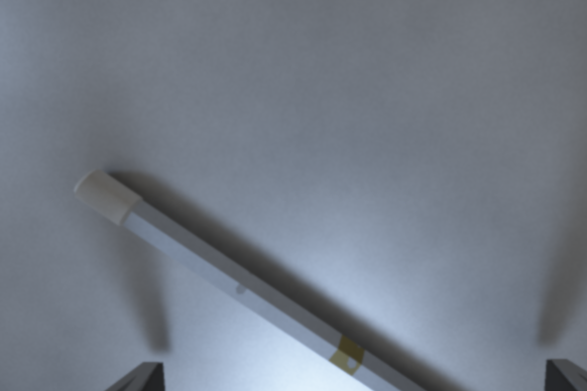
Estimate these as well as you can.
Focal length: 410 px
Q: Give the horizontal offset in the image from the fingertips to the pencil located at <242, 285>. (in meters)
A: 0.029 to the left
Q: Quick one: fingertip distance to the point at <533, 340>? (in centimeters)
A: 5.2
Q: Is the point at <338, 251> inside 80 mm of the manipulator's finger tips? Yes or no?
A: Yes
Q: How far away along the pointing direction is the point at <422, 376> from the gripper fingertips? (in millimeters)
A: 7
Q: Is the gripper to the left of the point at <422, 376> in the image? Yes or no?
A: Yes
